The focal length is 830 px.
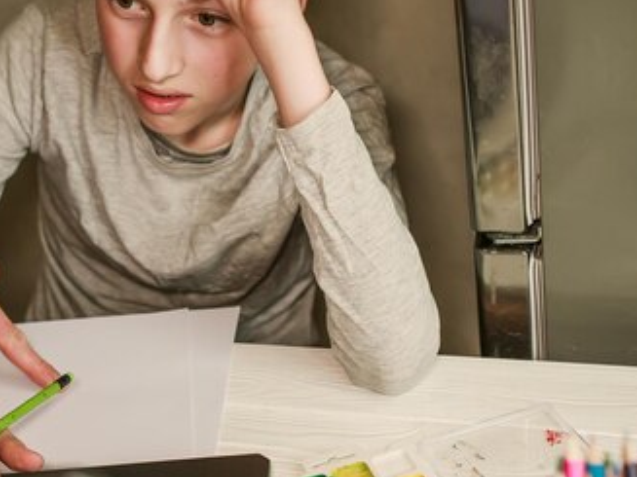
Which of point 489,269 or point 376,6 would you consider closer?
point 489,269

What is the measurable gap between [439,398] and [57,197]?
70 cm

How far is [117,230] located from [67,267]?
6.6 inches

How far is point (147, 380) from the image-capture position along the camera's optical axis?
2.53 ft

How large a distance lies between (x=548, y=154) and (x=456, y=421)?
10.0 inches

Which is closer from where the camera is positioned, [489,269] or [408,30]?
[489,269]

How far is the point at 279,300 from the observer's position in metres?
1.17

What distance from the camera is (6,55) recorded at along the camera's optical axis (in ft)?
3.56

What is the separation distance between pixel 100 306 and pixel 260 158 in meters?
0.36

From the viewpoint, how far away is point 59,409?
73 centimetres

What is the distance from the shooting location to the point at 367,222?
771 millimetres

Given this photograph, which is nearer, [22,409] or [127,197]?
[22,409]

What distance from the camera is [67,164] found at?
1.11 metres

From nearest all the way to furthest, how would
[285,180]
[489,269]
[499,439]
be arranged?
[499,439], [489,269], [285,180]

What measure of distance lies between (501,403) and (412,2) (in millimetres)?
544

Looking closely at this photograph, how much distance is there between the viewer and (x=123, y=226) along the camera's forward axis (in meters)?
1.09

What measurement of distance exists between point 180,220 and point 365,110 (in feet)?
0.92

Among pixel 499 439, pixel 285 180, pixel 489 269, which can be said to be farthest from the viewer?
pixel 285 180

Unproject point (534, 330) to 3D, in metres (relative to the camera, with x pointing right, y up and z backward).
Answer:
(0.21, -0.09, -0.81)

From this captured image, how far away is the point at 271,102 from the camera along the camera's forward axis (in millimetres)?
1045

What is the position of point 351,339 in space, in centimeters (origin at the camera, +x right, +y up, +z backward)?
(3, -9, -74)

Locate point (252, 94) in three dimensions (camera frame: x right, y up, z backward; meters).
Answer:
(-0.08, 0.18, -1.04)

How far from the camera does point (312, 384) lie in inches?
30.3
